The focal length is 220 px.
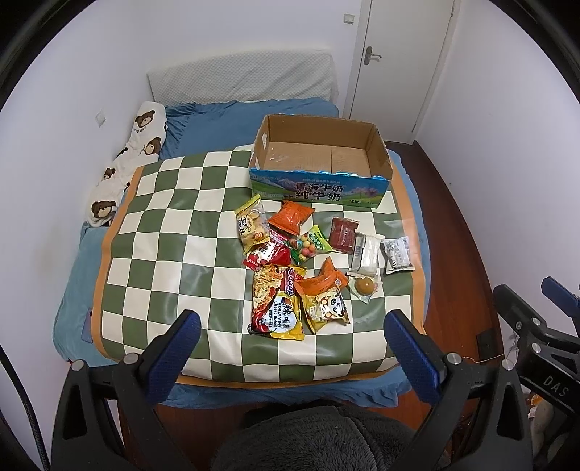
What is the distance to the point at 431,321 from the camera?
117.3 centimetres

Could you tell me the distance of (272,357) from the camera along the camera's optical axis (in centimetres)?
41.1

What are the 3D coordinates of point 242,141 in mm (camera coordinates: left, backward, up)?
(274, -1162, 601)

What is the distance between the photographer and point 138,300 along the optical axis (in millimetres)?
412

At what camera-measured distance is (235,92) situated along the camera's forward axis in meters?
1.157

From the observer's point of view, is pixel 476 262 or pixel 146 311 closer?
pixel 146 311

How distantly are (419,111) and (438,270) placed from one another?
1229mm

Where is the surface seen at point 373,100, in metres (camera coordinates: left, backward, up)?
(-0.588, -1.251, 1.026)

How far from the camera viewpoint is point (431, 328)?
3.784ft

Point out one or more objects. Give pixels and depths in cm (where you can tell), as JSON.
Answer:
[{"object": "orange bag", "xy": [292, 216], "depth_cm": 51.6}, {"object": "bear-print pillow", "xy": [127, 163], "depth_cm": 95.1}, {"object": "empty open cardboard box", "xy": [321, 159], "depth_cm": 60.9}, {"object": "yellow noodle pack", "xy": [279, 308], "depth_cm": 42.6}, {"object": "grey fuzzy garment", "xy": [319, 438]}, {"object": "green-and-cream checkered mat", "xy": [156, 232], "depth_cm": 47.4}]

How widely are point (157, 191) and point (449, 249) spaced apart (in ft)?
5.981

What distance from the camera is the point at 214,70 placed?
99.3 centimetres

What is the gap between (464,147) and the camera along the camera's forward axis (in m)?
1.187

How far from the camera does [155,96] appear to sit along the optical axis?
1028mm

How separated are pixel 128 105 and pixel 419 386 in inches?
68.67

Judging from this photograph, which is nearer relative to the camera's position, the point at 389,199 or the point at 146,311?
the point at 146,311

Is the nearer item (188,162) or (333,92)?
(188,162)

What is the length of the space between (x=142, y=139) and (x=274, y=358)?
54.20 inches
